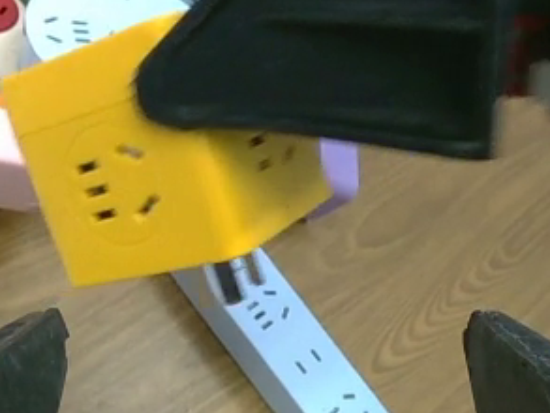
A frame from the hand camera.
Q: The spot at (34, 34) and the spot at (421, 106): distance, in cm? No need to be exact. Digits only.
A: 28
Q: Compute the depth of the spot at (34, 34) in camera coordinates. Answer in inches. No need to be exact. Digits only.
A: 14
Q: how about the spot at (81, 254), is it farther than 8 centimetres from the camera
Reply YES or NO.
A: YES
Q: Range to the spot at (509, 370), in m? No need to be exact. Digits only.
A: 0.12
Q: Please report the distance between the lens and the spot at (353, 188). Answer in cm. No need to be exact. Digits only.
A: 44
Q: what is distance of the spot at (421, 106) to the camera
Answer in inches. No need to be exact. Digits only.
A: 6
